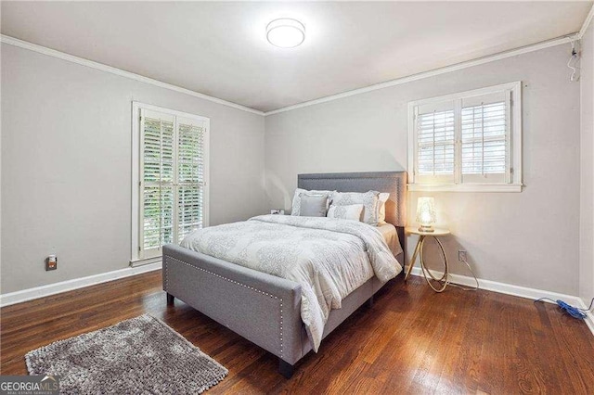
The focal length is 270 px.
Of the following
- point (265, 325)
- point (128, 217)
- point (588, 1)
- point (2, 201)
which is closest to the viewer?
point (265, 325)

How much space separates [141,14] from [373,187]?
306 cm

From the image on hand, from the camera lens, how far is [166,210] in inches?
146

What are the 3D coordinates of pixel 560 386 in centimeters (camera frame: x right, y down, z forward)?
(151, 108, 154)

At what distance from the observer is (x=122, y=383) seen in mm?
1525

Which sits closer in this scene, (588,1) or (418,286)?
(588,1)

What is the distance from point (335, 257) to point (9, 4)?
10.5 ft

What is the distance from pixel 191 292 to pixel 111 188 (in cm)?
188

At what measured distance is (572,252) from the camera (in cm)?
255

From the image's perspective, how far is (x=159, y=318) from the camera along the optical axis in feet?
7.58

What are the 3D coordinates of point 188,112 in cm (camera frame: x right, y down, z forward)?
(-160, -126, 399)

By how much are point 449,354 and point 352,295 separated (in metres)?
0.74

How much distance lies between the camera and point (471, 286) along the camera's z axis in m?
3.05

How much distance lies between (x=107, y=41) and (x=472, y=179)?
4.09 meters

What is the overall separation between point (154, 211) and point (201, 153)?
112 cm

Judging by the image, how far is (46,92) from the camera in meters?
2.78

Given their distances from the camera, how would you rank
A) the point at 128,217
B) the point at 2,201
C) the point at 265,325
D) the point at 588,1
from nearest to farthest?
the point at 265,325 → the point at 588,1 → the point at 2,201 → the point at 128,217

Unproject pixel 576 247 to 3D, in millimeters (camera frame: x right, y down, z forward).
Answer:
(2629, 467, 2525)

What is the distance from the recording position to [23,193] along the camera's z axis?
2652 mm

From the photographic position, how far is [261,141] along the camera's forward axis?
17.1 feet

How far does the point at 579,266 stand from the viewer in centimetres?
250

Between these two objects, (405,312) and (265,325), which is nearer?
(265,325)

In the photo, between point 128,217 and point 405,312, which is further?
point 128,217
